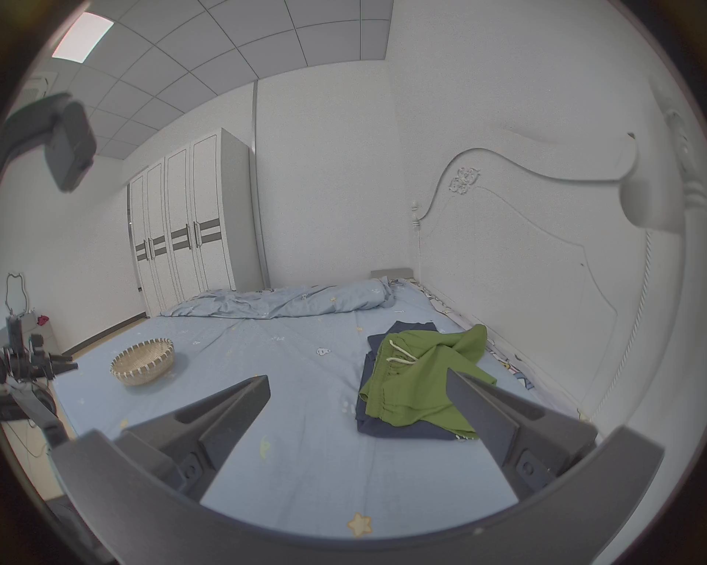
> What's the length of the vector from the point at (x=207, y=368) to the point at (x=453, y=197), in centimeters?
112.9 centimeters.
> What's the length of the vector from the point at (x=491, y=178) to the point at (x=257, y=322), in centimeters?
111.3 centimeters.
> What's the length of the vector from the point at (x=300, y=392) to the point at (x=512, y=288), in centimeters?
62.6 centimeters.
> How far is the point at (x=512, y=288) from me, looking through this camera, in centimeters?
42.6 centimeters.
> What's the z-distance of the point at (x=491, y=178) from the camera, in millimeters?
445 millimeters.
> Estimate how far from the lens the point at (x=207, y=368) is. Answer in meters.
0.513 meters.
